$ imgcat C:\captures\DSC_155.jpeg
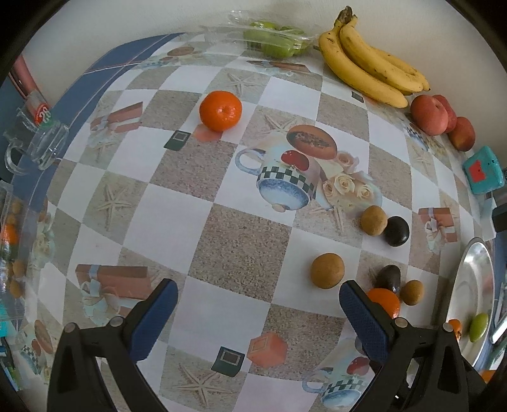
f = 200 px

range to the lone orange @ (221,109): 149 mm
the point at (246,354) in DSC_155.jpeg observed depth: 126 mm
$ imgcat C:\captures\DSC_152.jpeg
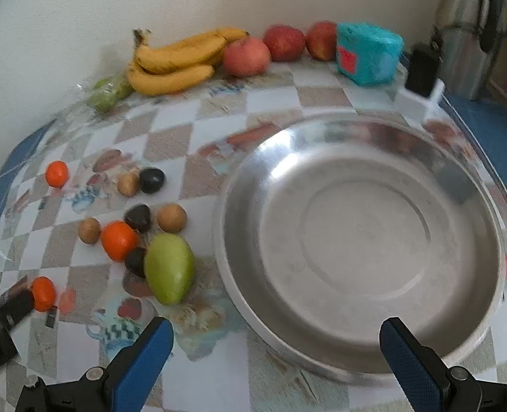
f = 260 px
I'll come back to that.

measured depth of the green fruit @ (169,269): 169 mm
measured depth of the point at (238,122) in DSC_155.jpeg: 181 mm
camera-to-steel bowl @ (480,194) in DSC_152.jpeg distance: 161 mm
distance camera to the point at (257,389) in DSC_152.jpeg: 138 mm
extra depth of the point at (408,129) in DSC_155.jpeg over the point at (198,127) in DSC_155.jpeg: 29 mm
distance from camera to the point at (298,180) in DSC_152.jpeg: 233 mm
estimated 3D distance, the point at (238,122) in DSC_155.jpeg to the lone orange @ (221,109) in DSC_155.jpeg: 34 mm
